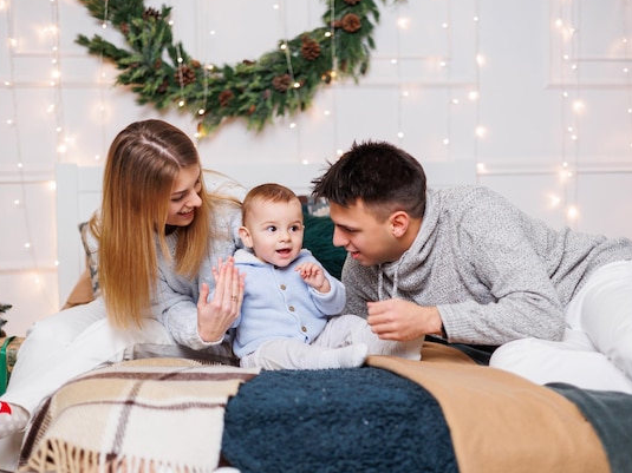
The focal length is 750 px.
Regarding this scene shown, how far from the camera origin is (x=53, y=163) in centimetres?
303

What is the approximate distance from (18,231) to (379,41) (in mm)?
1665

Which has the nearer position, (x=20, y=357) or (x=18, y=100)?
(x=20, y=357)

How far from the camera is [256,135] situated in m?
3.07

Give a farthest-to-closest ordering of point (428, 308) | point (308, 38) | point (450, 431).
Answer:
point (308, 38) → point (428, 308) → point (450, 431)

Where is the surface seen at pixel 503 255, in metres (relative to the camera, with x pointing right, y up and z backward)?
(0.44, -0.04, -1.75)

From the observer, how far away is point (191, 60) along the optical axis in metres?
2.98

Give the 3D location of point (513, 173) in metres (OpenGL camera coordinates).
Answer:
(0.85, 0.27, -3.22)

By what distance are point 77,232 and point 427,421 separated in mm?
1997

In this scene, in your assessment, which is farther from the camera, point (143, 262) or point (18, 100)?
point (18, 100)

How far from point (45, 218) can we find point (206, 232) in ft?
4.37

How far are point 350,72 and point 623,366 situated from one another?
1.86m

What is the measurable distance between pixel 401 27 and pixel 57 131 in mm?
1460

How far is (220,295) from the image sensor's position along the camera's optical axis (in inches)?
70.0

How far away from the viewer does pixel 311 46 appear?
2.98 metres

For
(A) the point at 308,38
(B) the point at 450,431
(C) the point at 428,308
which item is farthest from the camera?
(A) the point at 308,38

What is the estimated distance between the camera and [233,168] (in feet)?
9.67

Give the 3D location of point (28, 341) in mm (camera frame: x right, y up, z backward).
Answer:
(-725, -266, -1907)

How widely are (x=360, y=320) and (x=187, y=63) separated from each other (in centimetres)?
153

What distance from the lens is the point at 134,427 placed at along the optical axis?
4.31 feet

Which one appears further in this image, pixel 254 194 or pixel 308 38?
pixel 308 38

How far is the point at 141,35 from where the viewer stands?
2926mm

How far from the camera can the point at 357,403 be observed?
4.29 feet
